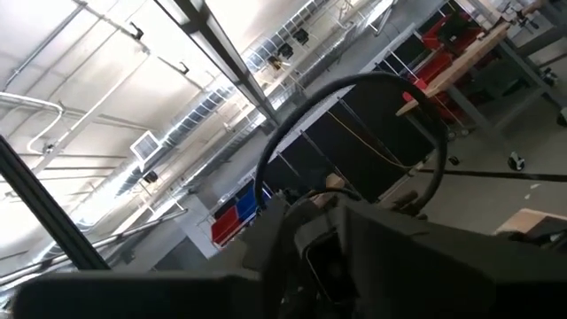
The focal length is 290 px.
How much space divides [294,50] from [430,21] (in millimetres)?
2244

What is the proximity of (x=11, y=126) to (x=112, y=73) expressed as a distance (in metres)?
0.910

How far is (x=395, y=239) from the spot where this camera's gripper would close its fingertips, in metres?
0.043

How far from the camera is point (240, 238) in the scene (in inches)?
2.87

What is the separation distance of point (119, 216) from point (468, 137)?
208.81 inches

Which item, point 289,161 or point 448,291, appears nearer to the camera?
point 448,291

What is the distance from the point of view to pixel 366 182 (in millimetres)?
4500

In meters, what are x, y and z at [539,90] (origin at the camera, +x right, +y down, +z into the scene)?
(2.303, -0.637, 2.558)

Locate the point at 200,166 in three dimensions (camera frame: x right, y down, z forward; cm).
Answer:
(-143.0, 7.9, 487.4)

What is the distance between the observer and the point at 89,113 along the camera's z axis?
8.970 feet

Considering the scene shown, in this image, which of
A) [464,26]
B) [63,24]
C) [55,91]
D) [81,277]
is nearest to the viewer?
[81,277]

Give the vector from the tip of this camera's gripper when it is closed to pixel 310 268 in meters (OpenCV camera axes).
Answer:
(0.006, 0.050, 0.075)

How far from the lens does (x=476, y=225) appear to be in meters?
2.260

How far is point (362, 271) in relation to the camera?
3.25 inches

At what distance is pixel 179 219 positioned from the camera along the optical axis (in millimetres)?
4960

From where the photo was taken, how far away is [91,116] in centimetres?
275.9

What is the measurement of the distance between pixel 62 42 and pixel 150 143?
1657 millimetres

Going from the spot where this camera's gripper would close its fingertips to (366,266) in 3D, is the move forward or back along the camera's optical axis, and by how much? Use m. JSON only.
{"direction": "back", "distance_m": 0.030}

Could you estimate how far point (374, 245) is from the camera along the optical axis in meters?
0.075

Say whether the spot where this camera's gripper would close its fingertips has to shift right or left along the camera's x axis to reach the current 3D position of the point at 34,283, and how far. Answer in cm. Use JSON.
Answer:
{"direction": "left", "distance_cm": 4.2}

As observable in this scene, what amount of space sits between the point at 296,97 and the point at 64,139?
11.021 ft

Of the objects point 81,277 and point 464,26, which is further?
point 464,26

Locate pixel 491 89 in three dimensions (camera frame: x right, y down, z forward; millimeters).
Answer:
(2292, -804, 3146)

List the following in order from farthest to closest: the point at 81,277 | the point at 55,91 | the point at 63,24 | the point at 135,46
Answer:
1. the point at 135,46
2. the point at 55,91
3. the point at 63,24
4. the point at 81,277

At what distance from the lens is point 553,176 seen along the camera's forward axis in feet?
6.738

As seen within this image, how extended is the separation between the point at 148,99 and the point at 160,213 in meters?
2.315

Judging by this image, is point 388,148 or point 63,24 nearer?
point 63,24
